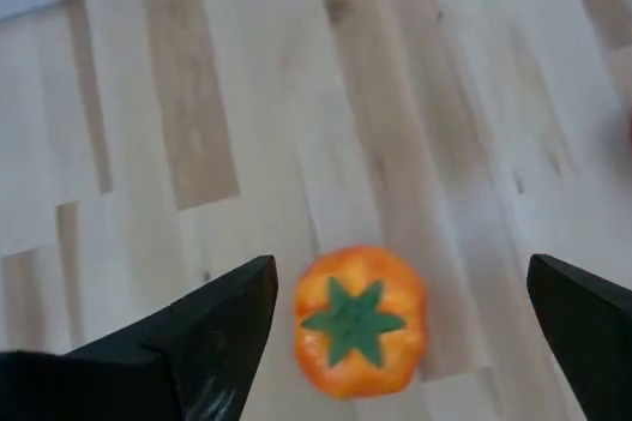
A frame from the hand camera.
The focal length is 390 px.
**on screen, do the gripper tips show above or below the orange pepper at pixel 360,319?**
above

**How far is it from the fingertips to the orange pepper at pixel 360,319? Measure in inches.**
3.4

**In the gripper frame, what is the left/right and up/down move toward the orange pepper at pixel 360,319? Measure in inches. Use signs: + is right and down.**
(-0.5, 2.4)

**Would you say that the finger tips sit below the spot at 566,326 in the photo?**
no

